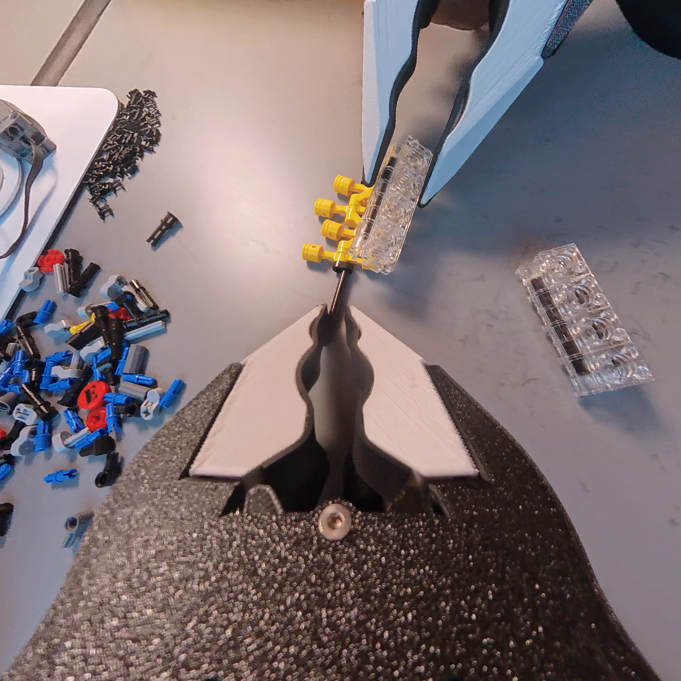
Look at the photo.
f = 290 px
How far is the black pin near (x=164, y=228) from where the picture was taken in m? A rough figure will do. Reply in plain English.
Roughly 0.19 meters.
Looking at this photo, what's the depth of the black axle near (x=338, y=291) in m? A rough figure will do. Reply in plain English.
It's 0.15 meters away.
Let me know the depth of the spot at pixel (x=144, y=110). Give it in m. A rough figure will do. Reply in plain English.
It's about 0.22 meters away.
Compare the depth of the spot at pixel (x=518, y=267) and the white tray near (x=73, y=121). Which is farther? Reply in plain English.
The white tray near (x=73, y=121), by depth.
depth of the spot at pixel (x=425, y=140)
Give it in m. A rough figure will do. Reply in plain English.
I'd say 0.18 meters.
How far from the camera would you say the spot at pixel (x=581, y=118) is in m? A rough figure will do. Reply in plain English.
Somewhere near 0.17 meters.
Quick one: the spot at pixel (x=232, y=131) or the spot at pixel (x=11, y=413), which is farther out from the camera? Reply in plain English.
Farther: the spot at pixel (x=232, y=131)
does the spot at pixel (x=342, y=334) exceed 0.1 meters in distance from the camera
Yes
